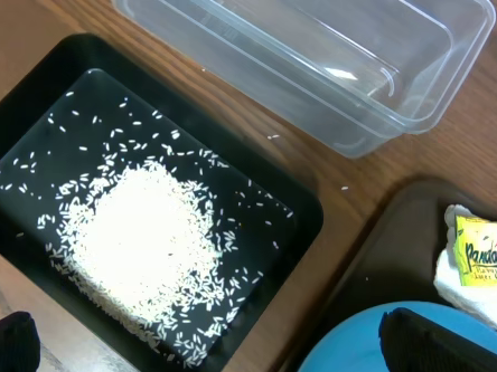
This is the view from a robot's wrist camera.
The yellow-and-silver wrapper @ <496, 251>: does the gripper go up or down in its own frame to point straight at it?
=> down
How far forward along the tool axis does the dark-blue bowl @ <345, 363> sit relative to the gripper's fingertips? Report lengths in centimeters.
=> 13.4 centimeters
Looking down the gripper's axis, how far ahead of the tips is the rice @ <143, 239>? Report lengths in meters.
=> 0.198 meters
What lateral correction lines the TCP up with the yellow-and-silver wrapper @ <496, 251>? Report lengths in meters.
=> right 0.237 meters
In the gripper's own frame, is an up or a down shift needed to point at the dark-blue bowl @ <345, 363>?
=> down
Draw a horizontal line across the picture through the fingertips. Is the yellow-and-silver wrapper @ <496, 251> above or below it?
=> above
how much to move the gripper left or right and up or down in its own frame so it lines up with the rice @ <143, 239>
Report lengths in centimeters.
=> left 5.5 centimeters, down 9.6 centimeters
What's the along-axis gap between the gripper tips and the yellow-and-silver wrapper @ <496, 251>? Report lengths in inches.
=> 7.0 inches
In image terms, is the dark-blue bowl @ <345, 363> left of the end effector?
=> nope
